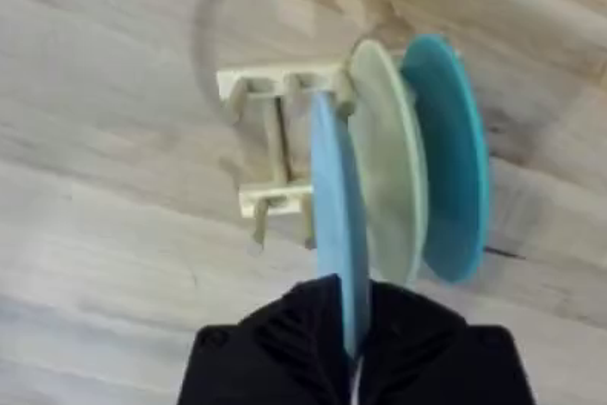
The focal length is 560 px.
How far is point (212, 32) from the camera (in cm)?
29.0
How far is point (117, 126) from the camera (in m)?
0.309
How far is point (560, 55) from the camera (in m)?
0.308
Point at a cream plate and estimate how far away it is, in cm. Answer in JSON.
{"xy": [387, 154], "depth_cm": 24.0}
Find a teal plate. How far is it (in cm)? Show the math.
Pixel: (454, 146)
Edges: (435, 36), (464, 278)
Apparent span = √((464 - 435)² + (278 - 36)²) = 244 px
True span ≈ 10.1 cm
Depth = focal length · true span / apparent span = 560 · 10.1 / 244 = 23.2 cm
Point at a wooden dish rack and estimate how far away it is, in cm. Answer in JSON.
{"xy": [278, 157], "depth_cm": 31.8}
